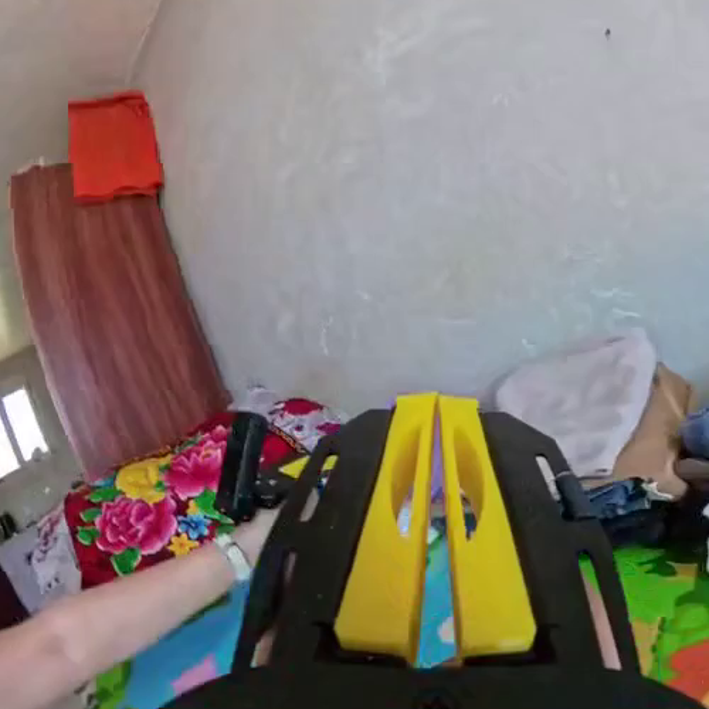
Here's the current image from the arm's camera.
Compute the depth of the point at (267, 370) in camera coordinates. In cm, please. The point at (267, 370) sits about 171.5 cm away.
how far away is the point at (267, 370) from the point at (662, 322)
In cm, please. Estimated: 147.0 cm.
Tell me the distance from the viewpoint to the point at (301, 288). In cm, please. Approximately 137.3 cm.
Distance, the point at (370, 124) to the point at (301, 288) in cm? My estimate is 59.3 cm.
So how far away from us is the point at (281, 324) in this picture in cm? Approximately 152.5 cm.
